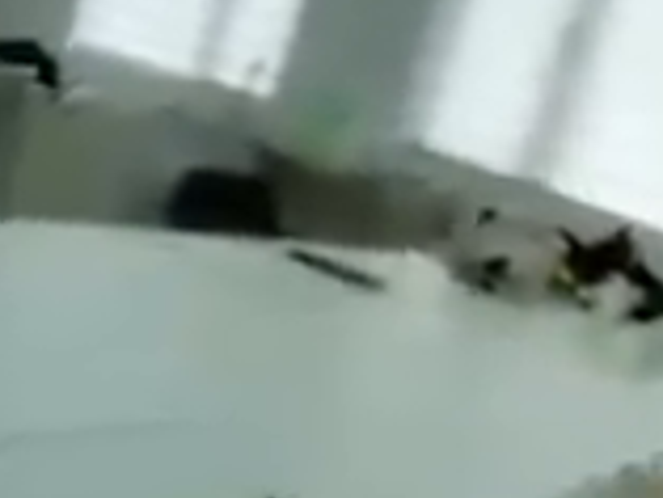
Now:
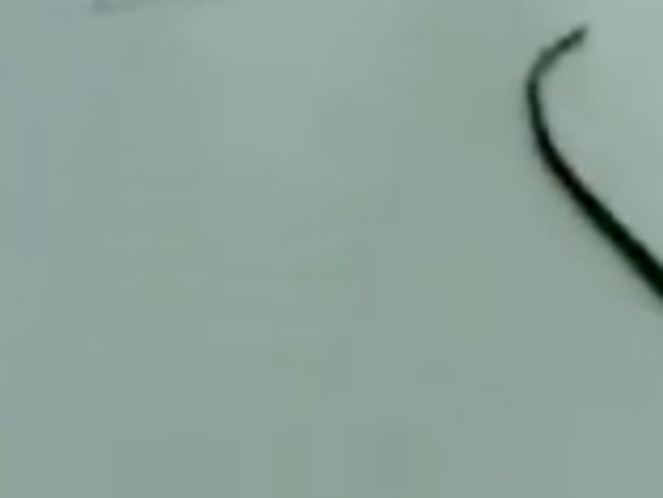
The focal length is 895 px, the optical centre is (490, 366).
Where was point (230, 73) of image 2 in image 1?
out of view
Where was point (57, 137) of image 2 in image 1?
out of view
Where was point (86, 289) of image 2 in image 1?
out of view
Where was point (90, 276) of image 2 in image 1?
out of view
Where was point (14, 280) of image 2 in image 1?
out of view
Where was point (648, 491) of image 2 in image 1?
out of view
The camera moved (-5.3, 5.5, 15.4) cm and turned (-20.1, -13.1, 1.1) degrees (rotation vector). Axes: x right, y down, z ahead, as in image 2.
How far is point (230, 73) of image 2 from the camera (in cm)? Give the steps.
Same point in image 1: out of view, so can't triangulate
Depth ≈ 33.6 cm
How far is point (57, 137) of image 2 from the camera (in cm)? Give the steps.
Same point in image 1: out of view, so can't triangulate
Depth ≈ 26.9 cm
